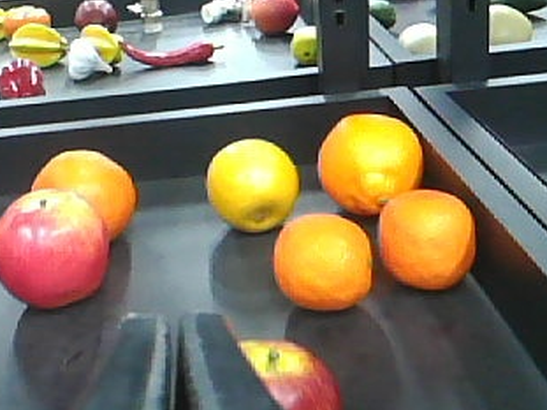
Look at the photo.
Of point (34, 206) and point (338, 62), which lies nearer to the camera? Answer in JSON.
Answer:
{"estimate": "point (34, 206)"}
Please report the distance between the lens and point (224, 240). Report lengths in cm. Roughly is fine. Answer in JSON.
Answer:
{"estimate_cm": 81}
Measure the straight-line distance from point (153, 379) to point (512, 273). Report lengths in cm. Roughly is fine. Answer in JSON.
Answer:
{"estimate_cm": 57}
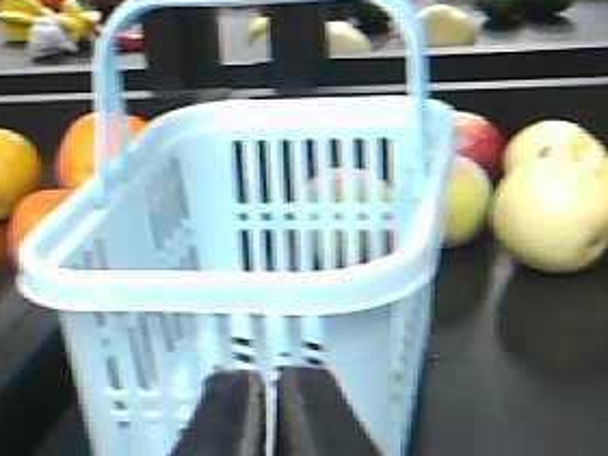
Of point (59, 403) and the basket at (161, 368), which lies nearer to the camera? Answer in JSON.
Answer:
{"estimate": "basket at (161, 368)"}
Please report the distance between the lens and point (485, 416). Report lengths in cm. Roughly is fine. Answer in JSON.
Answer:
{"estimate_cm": 63}
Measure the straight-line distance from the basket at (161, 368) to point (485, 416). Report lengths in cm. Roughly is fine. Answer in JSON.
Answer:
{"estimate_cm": 22}
